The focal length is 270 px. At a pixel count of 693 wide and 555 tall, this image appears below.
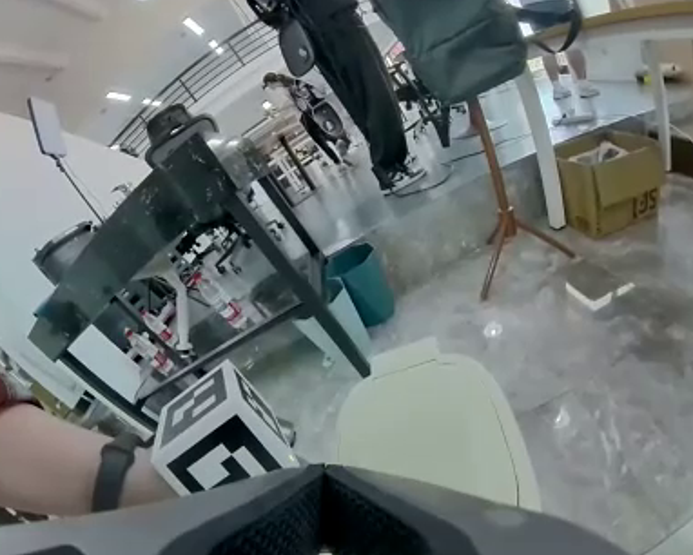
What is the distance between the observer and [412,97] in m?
2.964

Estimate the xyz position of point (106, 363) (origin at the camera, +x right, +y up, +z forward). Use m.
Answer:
(-1.372, -0.431, 1.190)

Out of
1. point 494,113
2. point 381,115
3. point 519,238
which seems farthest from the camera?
point 494,113

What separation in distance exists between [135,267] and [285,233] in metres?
1.549

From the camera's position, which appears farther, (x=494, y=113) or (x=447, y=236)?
(x=494, y=113)

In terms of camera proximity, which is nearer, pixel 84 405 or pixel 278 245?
pixel 278 245

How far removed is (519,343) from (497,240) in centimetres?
39.6

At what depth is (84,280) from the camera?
0.593 m

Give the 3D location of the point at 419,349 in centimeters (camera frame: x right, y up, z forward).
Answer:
(10.7, -10.1, 38.2)

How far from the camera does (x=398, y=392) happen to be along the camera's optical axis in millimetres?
333

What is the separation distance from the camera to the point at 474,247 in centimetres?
123.5

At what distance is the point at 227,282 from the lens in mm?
1967

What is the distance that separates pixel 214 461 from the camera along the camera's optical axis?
0.117m

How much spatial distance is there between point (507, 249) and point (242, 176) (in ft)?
3.503

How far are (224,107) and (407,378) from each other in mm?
6527

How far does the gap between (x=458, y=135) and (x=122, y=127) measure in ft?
22.688

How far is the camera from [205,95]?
4.934 metres

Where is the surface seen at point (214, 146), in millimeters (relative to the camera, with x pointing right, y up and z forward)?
(-281, 300, 561)

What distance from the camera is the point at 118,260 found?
0.591 meters

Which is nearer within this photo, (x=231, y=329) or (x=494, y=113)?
(x=231, y=329)

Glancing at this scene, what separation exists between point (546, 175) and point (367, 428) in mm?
1198

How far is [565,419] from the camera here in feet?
1.649

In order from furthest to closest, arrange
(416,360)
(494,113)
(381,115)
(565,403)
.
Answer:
(494,113) → (381,115) → (565,403) → (416,360)
